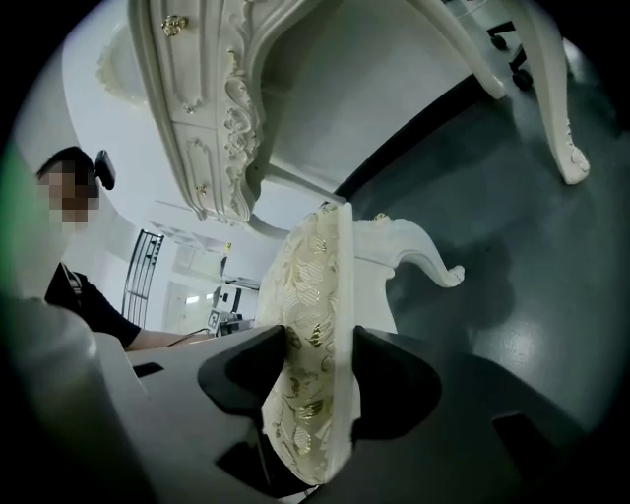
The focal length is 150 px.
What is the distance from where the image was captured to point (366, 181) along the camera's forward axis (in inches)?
31.44

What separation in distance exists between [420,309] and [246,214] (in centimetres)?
63.3

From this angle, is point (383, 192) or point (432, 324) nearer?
point (432, 324)

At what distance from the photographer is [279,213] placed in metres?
1.317

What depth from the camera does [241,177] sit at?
0.348 meters

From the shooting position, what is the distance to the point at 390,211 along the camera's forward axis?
1.945ft

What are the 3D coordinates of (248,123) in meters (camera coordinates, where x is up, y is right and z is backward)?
(0.225, -0.124, -0.203)

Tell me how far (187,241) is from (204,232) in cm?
72.8

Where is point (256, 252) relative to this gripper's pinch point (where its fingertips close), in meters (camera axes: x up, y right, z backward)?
(0.027, -0.780, -1.708)

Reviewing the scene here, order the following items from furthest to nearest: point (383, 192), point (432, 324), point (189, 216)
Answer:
point (189, 216)
point (383, 192)
point (432, 324)

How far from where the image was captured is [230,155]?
0.273 m

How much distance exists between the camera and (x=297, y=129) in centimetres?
56.8

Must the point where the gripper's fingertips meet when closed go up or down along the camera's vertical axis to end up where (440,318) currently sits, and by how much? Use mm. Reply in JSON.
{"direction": "down", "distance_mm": 123}

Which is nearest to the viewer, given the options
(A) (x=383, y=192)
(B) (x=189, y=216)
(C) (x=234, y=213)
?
(C) (x=234, y=213)

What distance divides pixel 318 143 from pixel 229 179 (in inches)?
19.37

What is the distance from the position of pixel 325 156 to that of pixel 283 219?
83.0cm

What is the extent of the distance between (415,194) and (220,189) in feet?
2.173

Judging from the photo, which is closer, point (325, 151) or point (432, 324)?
point (432, 324)

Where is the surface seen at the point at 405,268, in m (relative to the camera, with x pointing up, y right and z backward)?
(-0.059, 0.289, -0.458)

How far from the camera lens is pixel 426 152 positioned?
45.2 cm

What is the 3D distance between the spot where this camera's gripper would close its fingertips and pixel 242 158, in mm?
351

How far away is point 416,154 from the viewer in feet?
1.638

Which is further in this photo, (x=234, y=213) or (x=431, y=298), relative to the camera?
(x=234, y=213)

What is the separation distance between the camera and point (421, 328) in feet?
1.117

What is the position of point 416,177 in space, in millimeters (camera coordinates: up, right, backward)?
(283, 382, -487)

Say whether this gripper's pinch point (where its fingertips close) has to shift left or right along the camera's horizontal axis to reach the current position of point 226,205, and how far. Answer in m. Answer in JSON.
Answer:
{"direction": "left", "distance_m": 0.302}

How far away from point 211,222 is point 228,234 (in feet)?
0.872
